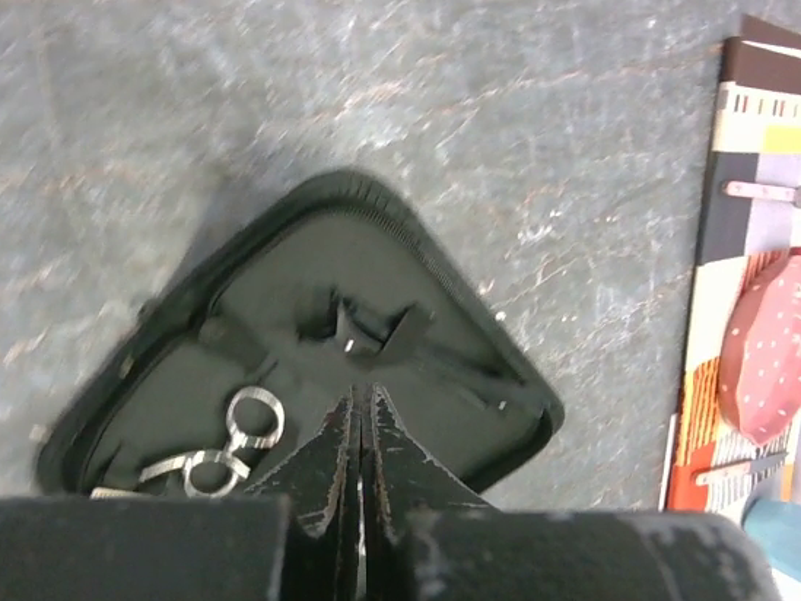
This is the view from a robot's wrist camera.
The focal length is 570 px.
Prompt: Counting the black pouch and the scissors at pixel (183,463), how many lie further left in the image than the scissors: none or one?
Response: none

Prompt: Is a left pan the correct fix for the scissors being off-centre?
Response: yes

